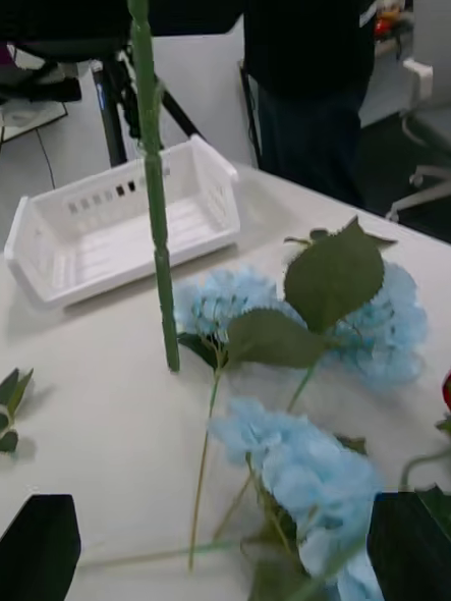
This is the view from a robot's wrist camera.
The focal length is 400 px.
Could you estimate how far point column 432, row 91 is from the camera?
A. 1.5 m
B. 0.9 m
A

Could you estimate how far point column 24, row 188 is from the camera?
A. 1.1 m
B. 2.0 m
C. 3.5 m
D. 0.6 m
B

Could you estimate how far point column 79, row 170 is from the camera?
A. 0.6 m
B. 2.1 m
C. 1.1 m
B

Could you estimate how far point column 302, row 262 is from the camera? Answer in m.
0.3 m

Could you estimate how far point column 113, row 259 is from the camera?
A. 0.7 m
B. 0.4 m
A

